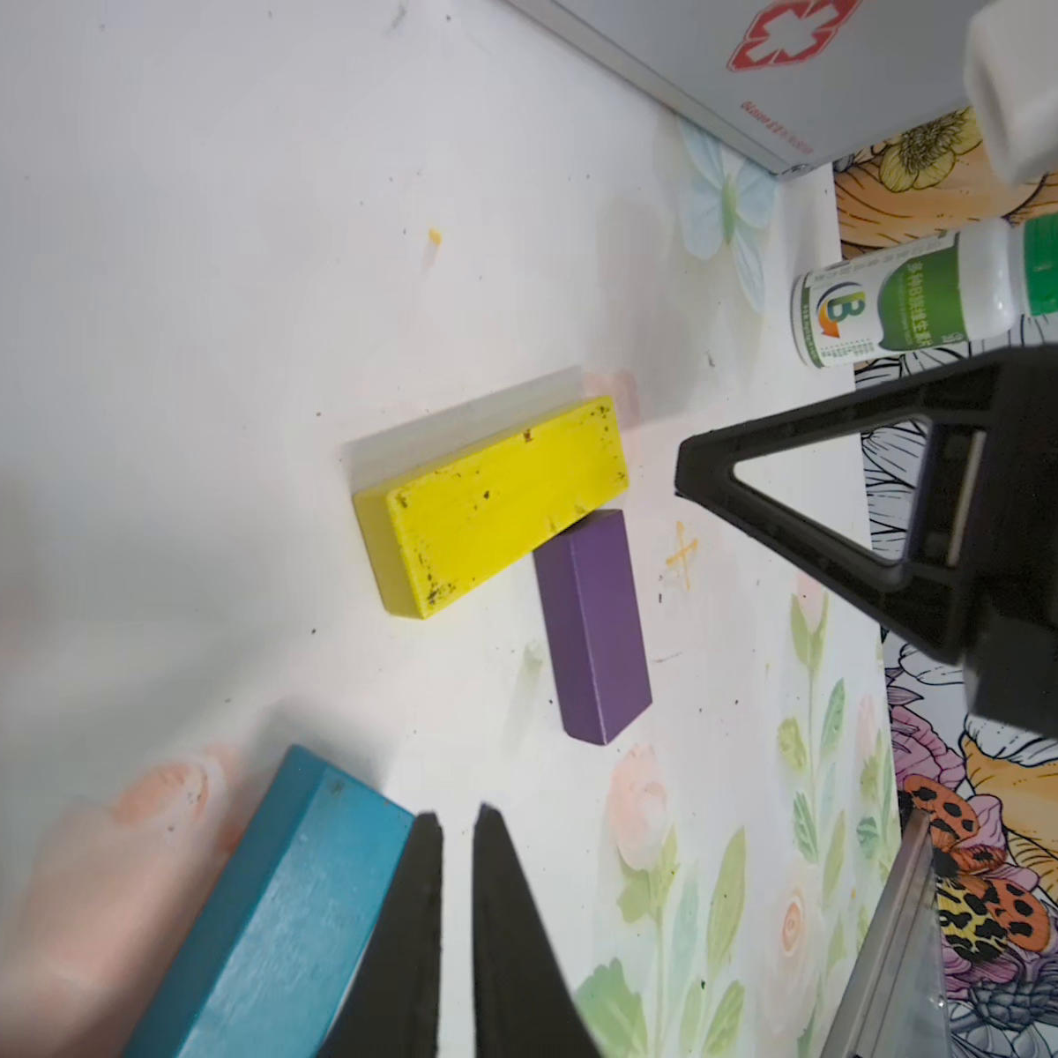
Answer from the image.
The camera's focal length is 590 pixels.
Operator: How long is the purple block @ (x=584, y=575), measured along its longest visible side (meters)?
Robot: 0.062 meters.
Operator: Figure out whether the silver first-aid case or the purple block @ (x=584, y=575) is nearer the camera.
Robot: The purple block.
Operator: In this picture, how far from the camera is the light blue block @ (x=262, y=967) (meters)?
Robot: 0.106 meters.
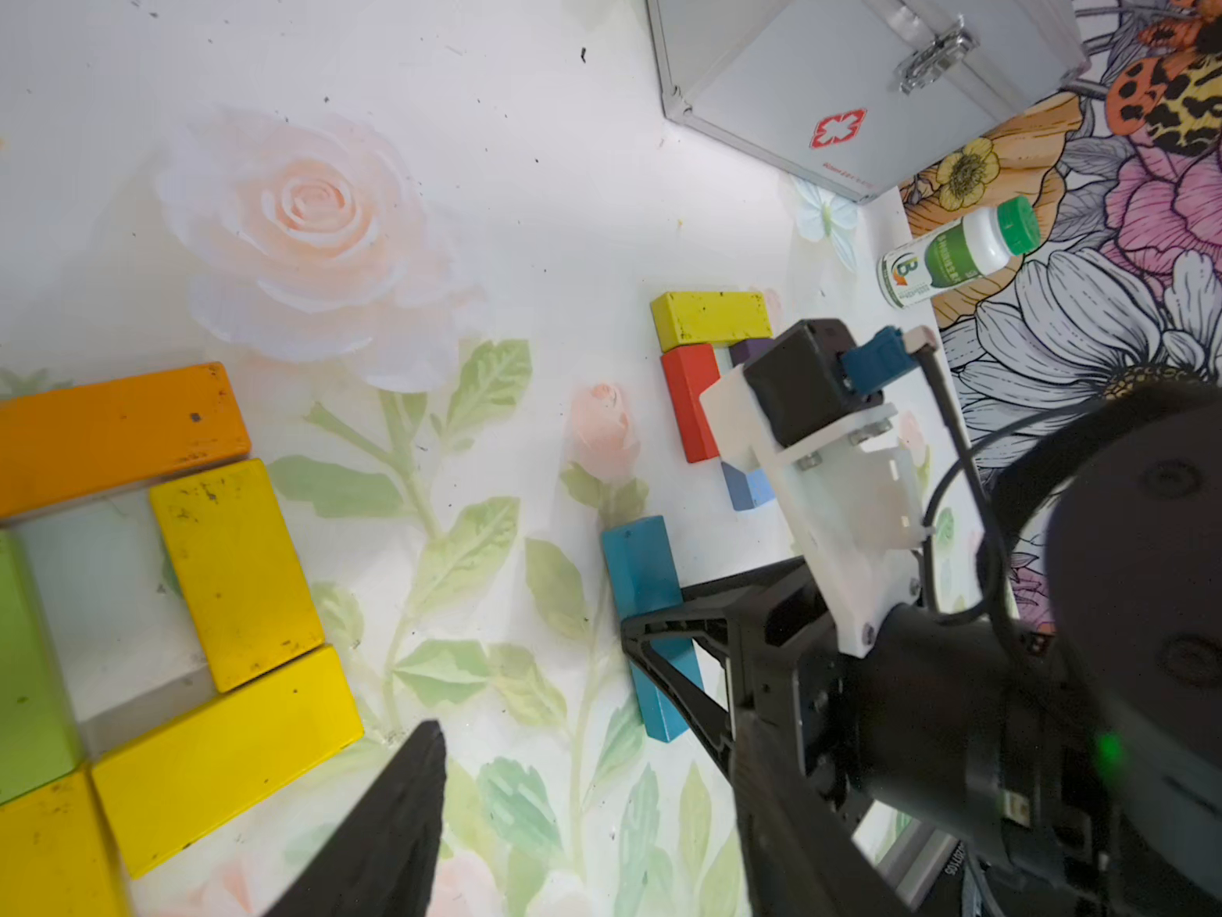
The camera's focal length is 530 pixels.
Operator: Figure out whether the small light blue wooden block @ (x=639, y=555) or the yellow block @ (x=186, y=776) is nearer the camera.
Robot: The yellow block.
